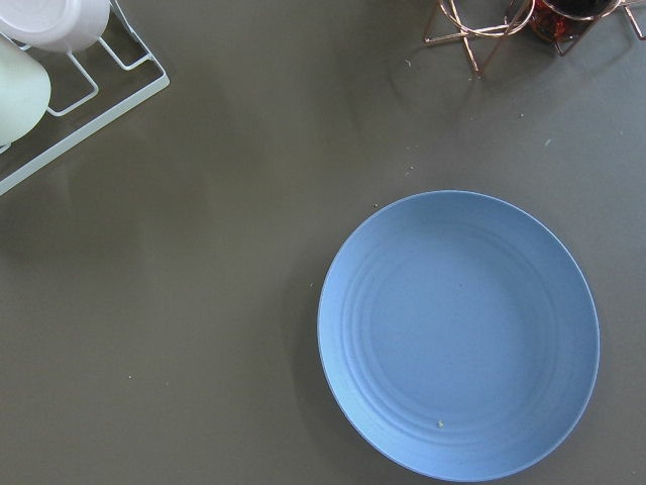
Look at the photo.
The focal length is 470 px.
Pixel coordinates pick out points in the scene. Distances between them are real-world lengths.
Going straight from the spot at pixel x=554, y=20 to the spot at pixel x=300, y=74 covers 9.4 inches.
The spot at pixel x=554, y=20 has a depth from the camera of 16.9 inches.
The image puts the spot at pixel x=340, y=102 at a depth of 17.3 inches.
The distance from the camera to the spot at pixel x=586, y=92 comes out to 17.8 inches.
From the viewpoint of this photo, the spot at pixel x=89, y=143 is 16.5 inches away.
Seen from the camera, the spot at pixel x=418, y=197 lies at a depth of 15.5 inches.
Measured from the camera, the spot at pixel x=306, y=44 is 17.7 inches away.
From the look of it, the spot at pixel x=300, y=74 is 17.4 inches from the camera.
